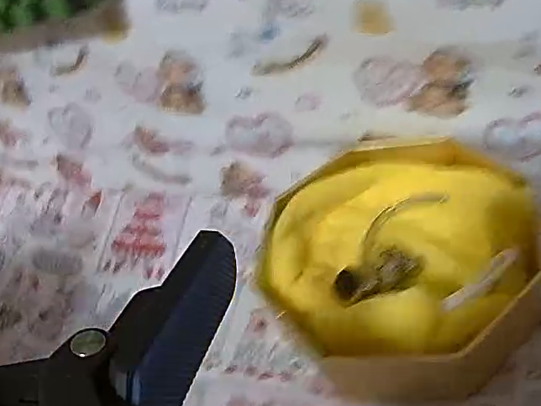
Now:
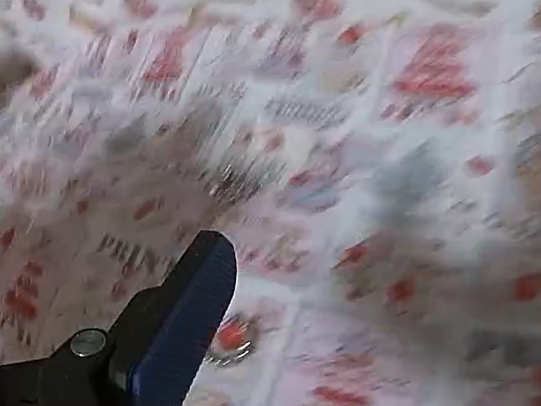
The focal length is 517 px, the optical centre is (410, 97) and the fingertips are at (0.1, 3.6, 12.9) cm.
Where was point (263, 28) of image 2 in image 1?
[40, 191]
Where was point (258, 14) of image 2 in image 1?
[38, 179]
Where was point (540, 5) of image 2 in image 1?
[224, 175]
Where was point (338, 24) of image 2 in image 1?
[87, 191]
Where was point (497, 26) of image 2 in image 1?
[192, 194]
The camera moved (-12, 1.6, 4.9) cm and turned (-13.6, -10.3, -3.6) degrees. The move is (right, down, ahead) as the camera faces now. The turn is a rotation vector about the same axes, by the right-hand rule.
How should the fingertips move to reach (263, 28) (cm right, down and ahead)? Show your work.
Match in image 1: (40, 191)
Lens distortion: too large to triangulate
Depth ≈ 29.5 cm
Right of the camera ≈ -8.7 cm
Down from the camera ≈ -4.1 cm
Offset = (right, down, depth) - fingertips = (-8.7, -4.1, 29.5) - (0.1, 3.6, 12.9) = (-8.8, -7.7, 16.6) cm
Between the fingers? no
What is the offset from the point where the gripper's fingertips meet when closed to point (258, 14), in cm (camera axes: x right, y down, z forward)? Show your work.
Match in image 1: (38, 179)
Lens distortion: too large to triangulate
Depth ≈ 29.6 cm
Right of the camera ≈ -9.1 cm
Down from the camera ≈ -4.9 cm
Offset = (right, down, depth) - fingertips = (-9.1, -4.9, 29.6) - (0.1, 3.6, 12.9) = (-9.2, -8.5, 16.7) cm
Between the fingers? no
